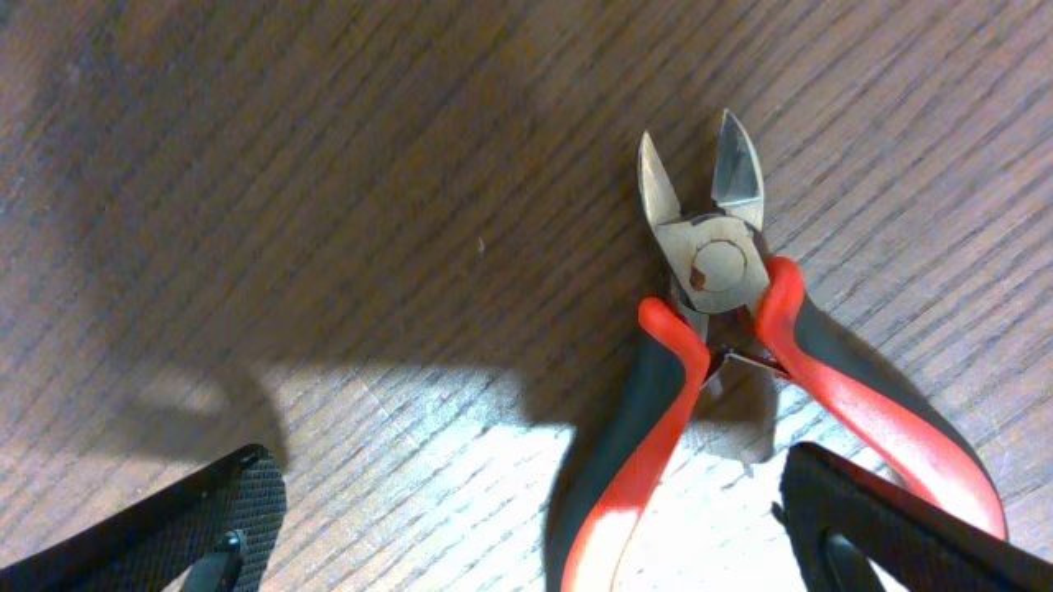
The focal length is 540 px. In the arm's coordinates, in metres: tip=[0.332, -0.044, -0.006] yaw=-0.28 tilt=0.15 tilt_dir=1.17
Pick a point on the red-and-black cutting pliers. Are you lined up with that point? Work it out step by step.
Red-and-black cutting pliers: at (729, 278)
Spot straight below the gripper: (520, 465)
Gap right in the picture: about 0.031 m
Gap up in the picture: about 0.039 m
Picture right, in the arm's axes = (cos(yaw), sin(yaw)) = (cos(-0.28), sin(-0.28)) = (0.961, -0.276)
Picture up, in the arm's axes = (-sin(yaw), cos(yaw)) = (0.276, 0.961)
Move = gap right * picture right + gap up * picture up = 0.031 * (0.961, -0.276) + 0.039 * (0.276, 0.961) = (0.041, 0.029) m
New position = tip + move = (0.332, -0.044) + (0.041, 0.029) = (0.373, -0.015) m
Length of the move = sqrt(0.041^2 + 0.029^2) = 0.050 m
Lined up (within 0.02 m)? 0.050 >= 0.02, so no
